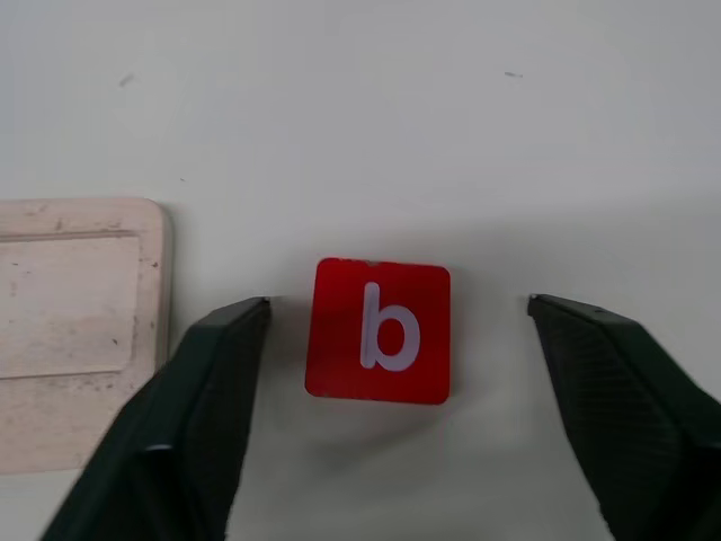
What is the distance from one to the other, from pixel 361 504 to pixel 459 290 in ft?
0.188

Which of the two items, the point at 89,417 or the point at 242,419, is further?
the point at 89,417

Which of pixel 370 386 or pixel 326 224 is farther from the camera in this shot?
pixel 326 224

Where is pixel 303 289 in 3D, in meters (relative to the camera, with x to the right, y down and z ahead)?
(-0.013, 0.005, 0.115)

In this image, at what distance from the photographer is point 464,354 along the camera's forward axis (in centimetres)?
11.2

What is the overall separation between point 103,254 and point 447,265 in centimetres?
9.0

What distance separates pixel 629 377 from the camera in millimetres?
67

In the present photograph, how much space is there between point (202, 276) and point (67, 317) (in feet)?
0.110

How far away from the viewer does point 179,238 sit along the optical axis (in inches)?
4.57

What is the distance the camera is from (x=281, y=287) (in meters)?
0.114

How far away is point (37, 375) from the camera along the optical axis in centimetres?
10.3

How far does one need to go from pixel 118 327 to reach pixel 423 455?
80 millimetres

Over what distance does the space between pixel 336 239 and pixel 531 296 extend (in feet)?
0.169

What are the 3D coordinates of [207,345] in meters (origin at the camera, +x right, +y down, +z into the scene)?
(-0.024, 0.012, 0.071)

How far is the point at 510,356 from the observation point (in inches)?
4.41

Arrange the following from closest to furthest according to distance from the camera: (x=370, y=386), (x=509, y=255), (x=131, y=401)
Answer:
(x=131, y=401) < (x=370, y=386) < (x=509, y=255)

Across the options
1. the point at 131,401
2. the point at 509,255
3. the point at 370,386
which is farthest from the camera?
the point at 509,255

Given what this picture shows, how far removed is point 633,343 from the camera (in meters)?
0.071

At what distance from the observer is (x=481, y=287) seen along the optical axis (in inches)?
4.63

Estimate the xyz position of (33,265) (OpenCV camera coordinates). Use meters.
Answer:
(-0.081, -0.001, 0.110)

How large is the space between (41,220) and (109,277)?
25mm

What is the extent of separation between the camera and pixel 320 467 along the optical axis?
101 mm

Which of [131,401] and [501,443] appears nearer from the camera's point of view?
[131,401]
